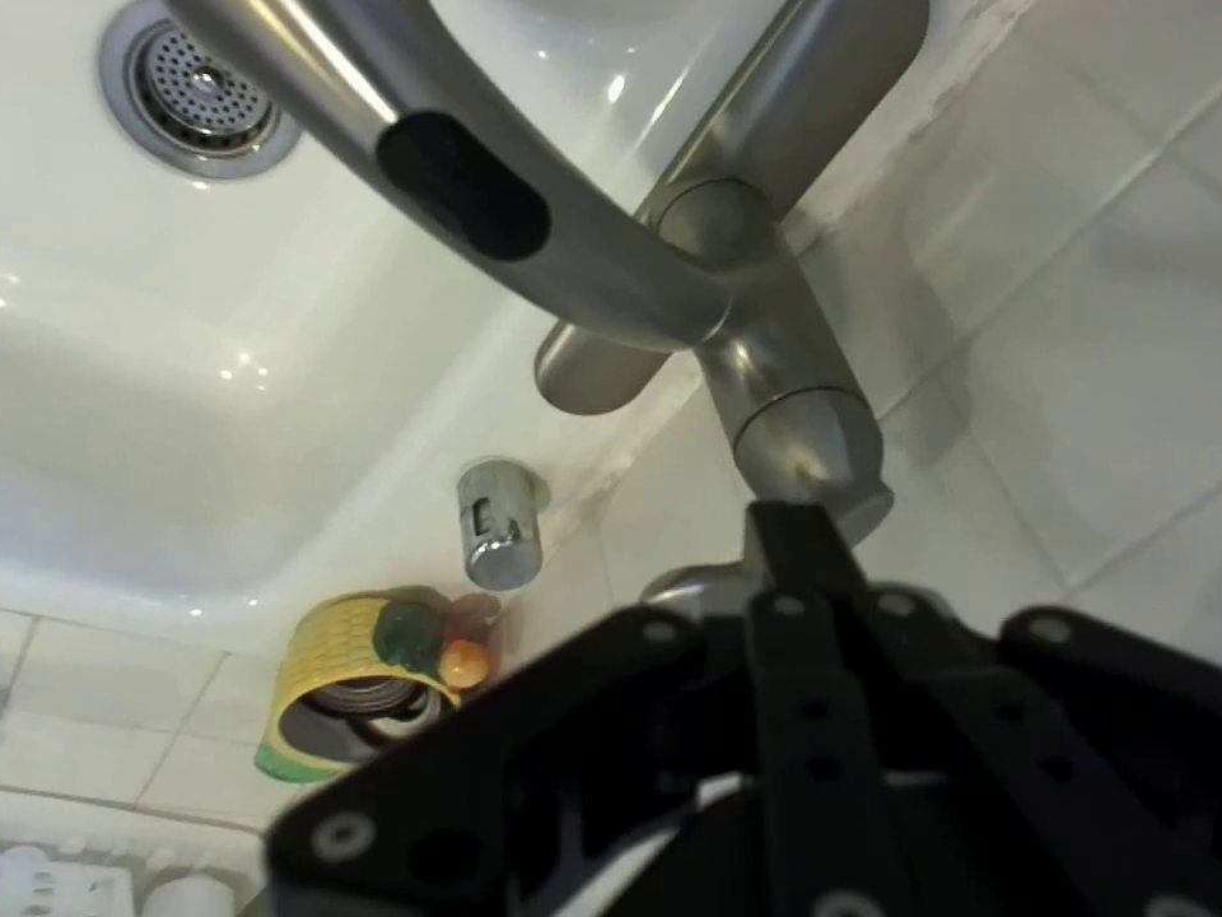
The answer for where the metal cap located at (500, 521) is vertically in the image relative to the yellow holder located at (355, 688) is up.
the way the yellow holder located at (355, 688) has to move sideways to be horizontally centred in the shot: right.
